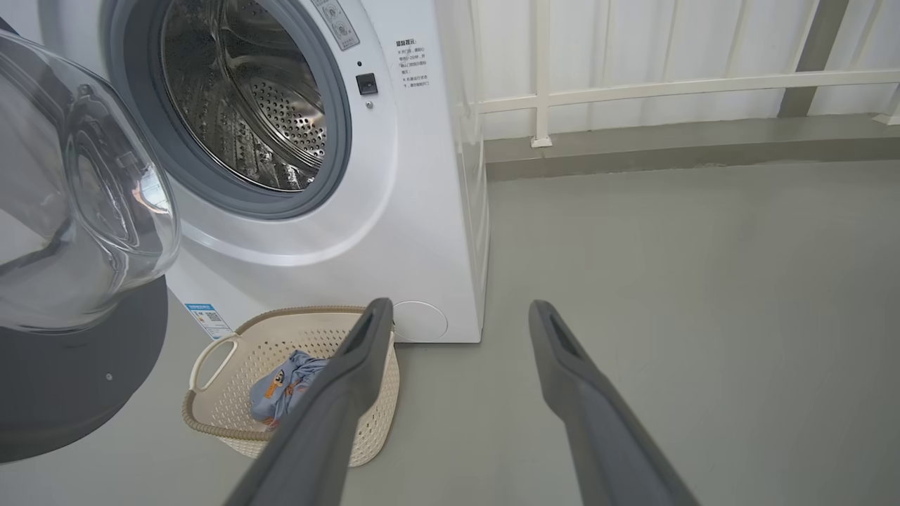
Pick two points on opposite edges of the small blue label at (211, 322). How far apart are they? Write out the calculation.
Real size ≈ 8.3 cm
Opposite edges: (196, 304), (223, 336)
Size in the image = √((223 - 196)² + (336 - 304)²) = 42 px
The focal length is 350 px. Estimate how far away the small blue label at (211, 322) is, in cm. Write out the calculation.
Distance from the camera = focal length × real size / size in the image = 350 × 8.3 / 42 = 69.2 cm
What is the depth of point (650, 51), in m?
0.991
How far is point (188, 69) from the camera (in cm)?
51.9
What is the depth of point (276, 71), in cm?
63.5
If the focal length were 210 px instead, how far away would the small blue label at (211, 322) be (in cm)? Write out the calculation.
Distance from the camera = focal length × real size / size in the image = 210 × 8.3 / 42 = 41.5 cm
